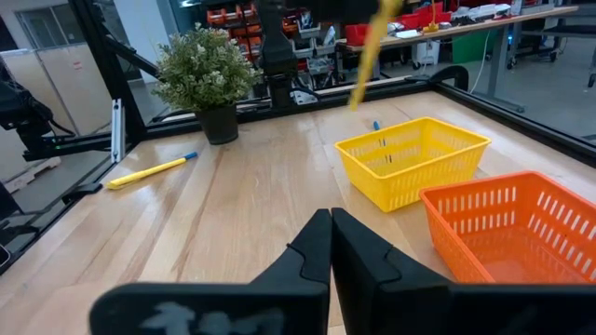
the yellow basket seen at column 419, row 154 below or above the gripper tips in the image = above
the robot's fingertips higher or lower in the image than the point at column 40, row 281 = higher
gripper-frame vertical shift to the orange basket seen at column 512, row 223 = down by 9 cm
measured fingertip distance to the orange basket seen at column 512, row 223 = 27 cm
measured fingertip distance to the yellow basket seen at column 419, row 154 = 37 cm
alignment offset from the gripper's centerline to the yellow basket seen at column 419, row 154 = right by 16 cm / down by 8 cm
